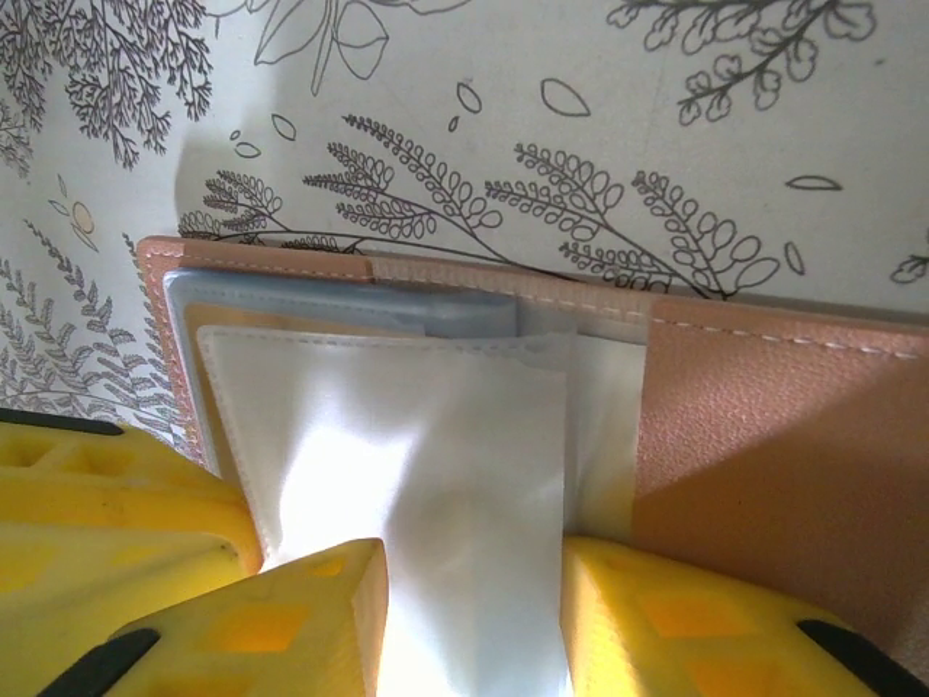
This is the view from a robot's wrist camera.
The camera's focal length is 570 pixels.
[INFO] hand-frame displacement to the leather cover @ <784, 436>: Right 3.6 cm, up 3.4 cm and back 1.4 cm.
